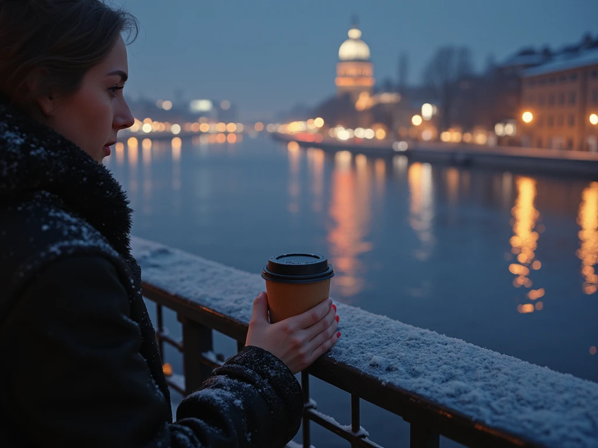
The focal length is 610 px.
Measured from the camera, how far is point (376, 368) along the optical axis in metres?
1.27

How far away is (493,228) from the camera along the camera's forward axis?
1700 cm

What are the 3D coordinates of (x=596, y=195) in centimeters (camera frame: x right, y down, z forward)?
(1036, -101, 2111)

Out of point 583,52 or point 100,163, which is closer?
point 100,163

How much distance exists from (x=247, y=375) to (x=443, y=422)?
1.19 ft

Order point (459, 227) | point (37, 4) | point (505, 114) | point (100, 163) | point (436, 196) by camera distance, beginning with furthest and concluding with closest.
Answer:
point (505, 114) → point (436, 196) → point (459, 227) → point (100, 163) → point (37, 4)

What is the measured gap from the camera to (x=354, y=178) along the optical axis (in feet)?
107

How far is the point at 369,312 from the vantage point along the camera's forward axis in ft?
5.59

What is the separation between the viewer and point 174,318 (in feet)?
25.2

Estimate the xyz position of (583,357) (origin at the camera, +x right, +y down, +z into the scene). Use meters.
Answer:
(3.53, 1.66, 7.51)

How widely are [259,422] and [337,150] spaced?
61954 millimetres

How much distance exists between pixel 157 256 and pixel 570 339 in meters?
7.19

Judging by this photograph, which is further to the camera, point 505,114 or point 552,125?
point 505,114

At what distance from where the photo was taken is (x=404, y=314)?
30.5 ft

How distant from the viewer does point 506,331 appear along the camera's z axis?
8.44 metres

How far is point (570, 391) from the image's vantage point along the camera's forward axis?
1095 millimetres

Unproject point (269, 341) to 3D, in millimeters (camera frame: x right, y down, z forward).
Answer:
(-58, 232, 1195)

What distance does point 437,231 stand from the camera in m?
17.0

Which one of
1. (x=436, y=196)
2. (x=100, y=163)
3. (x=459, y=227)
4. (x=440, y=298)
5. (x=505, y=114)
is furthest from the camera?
(x=505, y=114)

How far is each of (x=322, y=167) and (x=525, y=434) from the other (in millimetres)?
40221

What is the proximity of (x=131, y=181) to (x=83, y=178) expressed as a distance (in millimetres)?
30083

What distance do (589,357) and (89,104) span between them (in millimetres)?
7816

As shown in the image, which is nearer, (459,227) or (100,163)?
(100,163)
